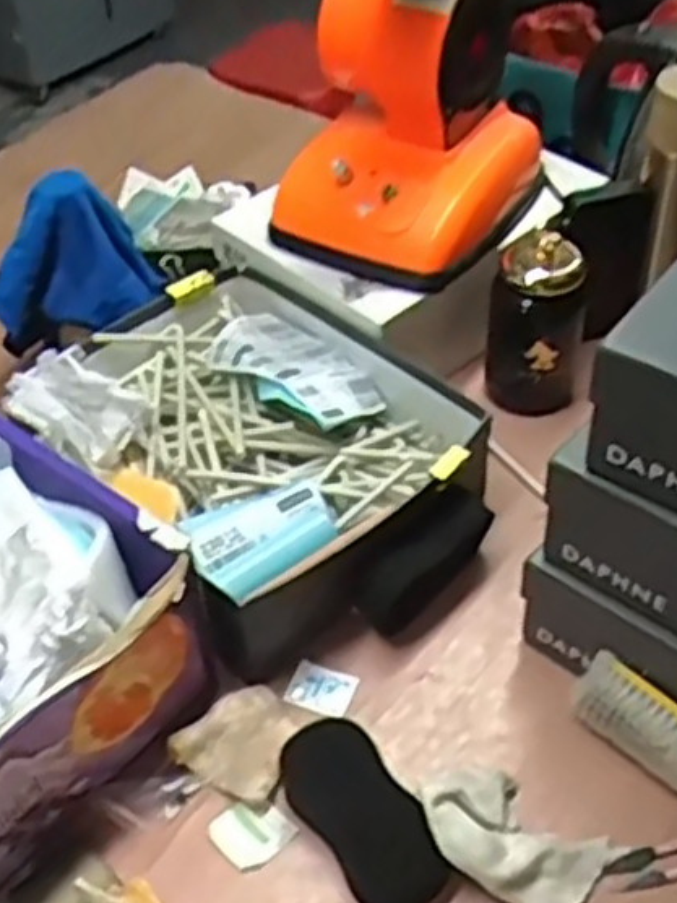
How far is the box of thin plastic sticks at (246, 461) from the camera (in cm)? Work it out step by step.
Endpoints: (221, 277), (408, 627)
Real size ≈ 31.6 cm
Apparent size = sqrt((408 - 221)^2 + (627 - 277)^2) = 397 px
Focal length ≈ 1090 px
Distance = focal length * real size / apparent size = 1090 * 31.6 / 397 = 86.8 cm
